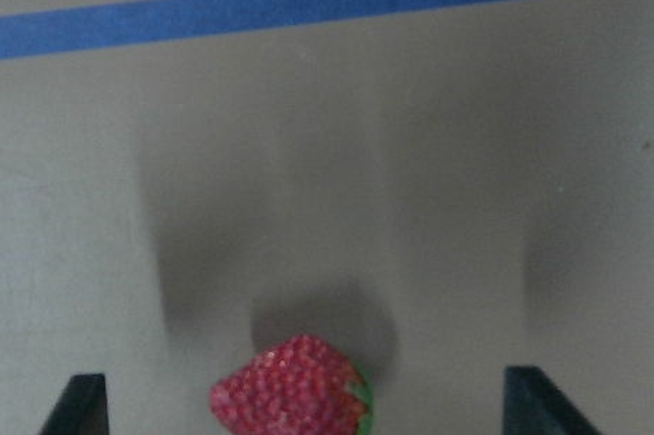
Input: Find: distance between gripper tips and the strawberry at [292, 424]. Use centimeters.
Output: 1.3cm
